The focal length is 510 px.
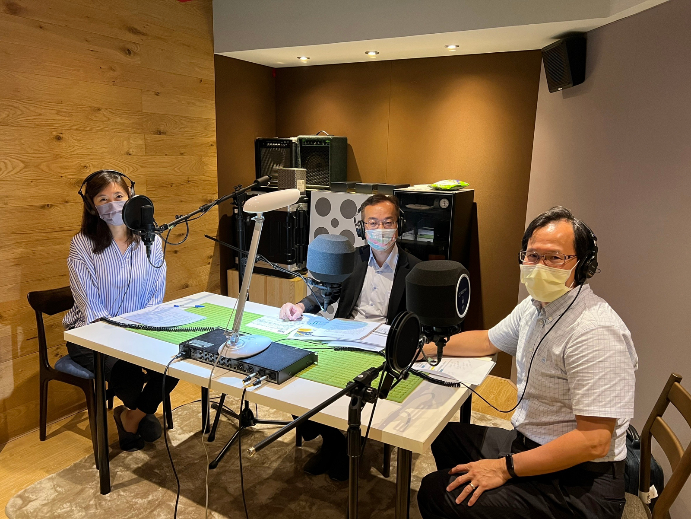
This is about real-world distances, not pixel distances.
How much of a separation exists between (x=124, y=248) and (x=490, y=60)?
2.61 meters

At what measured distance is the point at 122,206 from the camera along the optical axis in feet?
8.14

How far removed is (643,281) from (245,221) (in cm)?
191

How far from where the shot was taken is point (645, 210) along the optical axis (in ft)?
7.33

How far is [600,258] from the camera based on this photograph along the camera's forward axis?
2.59 metres

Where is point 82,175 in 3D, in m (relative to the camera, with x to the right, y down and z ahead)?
(-1.52, -0.48, 2.92)

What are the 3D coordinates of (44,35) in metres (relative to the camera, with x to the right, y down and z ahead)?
(-1.59, -1.18, 2.67)

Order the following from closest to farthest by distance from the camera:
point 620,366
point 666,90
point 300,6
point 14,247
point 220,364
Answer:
point 620,366 < point 220,364 < point 666,90 < point 14,247 < point 300,6

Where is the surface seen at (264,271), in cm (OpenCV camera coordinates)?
(-63, 9, 392)

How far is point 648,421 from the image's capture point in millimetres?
1739

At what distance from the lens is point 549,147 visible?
3.16 m

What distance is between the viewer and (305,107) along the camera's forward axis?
13.8 ft

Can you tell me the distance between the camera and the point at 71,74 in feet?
9.23

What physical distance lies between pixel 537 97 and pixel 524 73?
0.58 feet

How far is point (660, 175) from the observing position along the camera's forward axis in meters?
2.15

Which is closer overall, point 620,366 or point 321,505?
point 620,366

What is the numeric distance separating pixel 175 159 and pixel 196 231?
55cm

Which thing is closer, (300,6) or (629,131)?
(629,131)

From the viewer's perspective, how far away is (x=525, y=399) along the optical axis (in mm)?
1687

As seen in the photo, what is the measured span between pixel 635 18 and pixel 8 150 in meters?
3.11

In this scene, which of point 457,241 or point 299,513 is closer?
point 299,513

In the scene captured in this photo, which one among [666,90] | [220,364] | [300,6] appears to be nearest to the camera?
[220,364]

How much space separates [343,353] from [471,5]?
6.91ft
